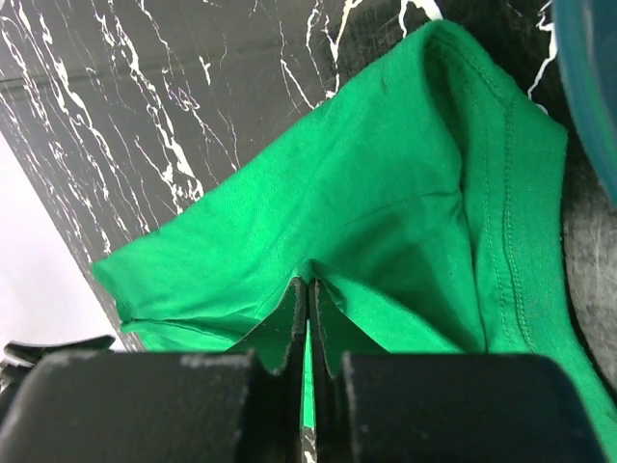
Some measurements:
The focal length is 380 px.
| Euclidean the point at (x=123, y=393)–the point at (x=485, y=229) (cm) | 14.8 |
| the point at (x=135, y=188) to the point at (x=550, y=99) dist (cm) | 35.0 |
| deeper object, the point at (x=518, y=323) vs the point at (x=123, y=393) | point at (x=518, y=323) |
